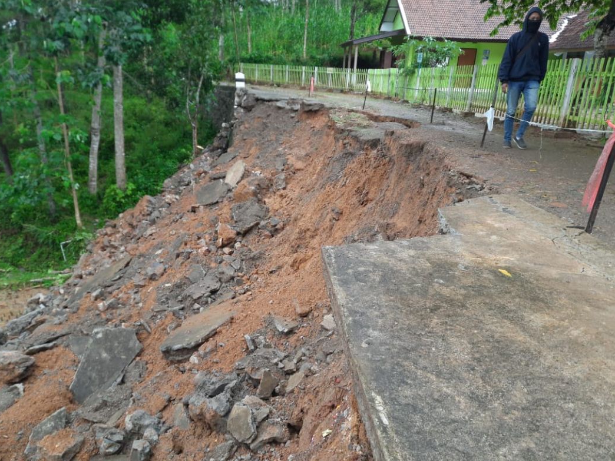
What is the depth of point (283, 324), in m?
3.736
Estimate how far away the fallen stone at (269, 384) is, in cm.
303.7
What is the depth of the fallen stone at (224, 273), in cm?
616.0
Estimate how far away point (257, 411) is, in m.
2.818
